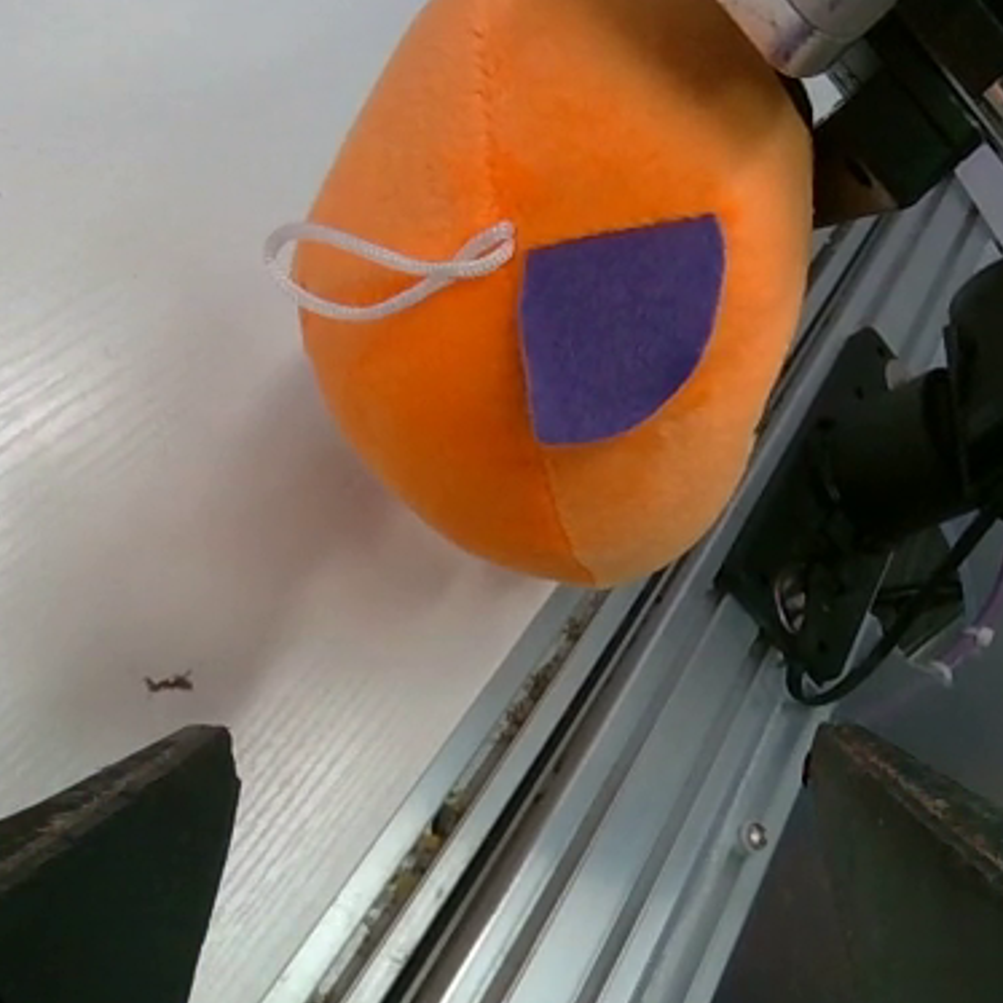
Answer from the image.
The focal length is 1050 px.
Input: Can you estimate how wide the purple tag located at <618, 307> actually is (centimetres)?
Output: approximately 2.8cm
